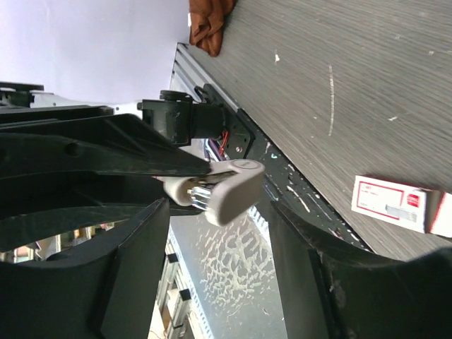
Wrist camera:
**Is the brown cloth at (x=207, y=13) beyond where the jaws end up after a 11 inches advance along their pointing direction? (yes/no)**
yes

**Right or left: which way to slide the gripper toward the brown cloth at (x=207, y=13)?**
left

